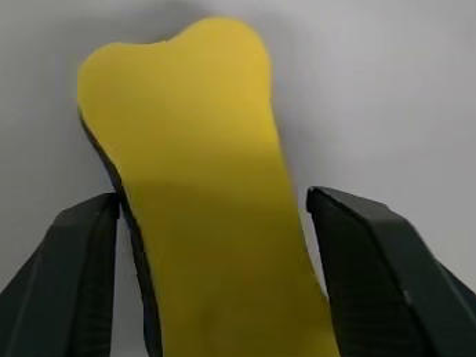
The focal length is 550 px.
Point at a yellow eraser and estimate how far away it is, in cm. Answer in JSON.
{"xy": [175, 112], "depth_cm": 10.0}
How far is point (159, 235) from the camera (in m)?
0.094
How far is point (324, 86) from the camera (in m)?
0.130
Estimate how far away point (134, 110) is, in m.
0.098
